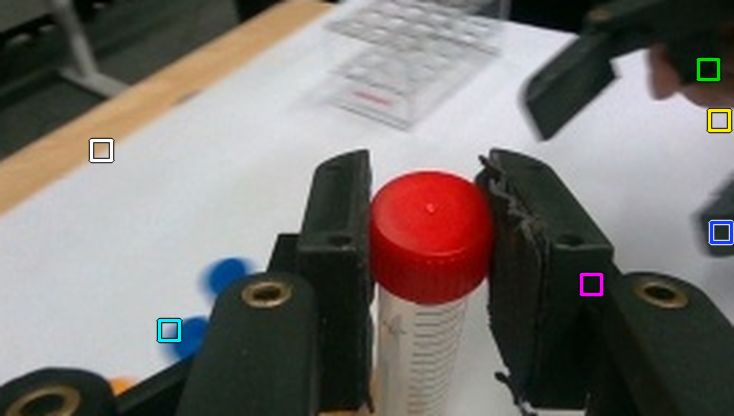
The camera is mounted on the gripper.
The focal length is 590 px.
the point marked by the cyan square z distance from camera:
33.0 centimetres.
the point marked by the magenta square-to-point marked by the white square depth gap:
42.9 centimetres.
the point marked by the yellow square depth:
44.8 centimetres.
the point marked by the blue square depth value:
15.9 centimetres.
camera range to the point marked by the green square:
22.2 centimetres.
